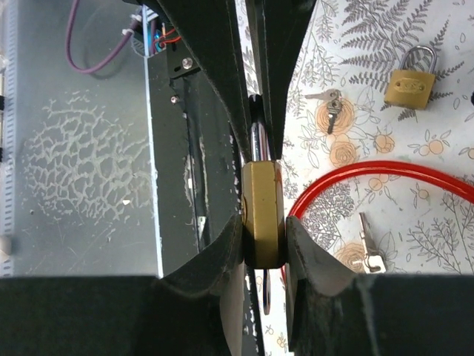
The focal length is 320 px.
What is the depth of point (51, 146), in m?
0.536
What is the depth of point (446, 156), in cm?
27.6
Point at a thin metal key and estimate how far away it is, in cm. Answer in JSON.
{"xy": [372, 263], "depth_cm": 28.9}
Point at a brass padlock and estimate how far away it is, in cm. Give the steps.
Pixel: (407, 94)
Edge pixels: (394, 71), (433, 83)
Size in pixels = √((433 − 394)² + (83 − 71)²) = 41 px
Physical size ≈ 3.6 cm
Depth = focal length × physical size ÷ size in pixels = 320 × 3.6 ÷ 41 = 28.1 cm
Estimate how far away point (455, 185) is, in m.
0.259
